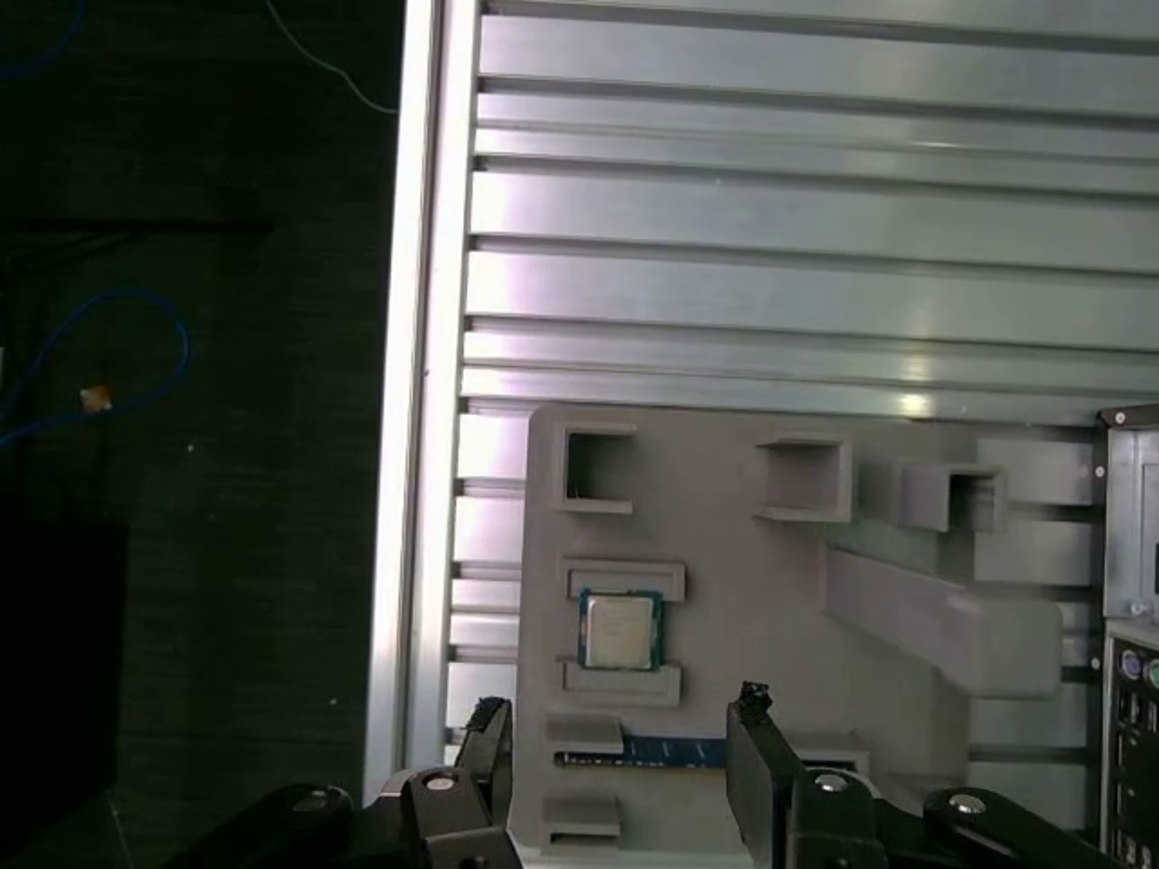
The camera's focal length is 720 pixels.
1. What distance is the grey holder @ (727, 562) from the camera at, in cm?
34.3 centimetres.
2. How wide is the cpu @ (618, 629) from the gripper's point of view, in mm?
37 millimetres.
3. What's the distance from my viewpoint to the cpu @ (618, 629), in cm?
32.7 centimetres.
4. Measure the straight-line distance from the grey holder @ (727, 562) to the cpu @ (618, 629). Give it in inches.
2.4 inches.
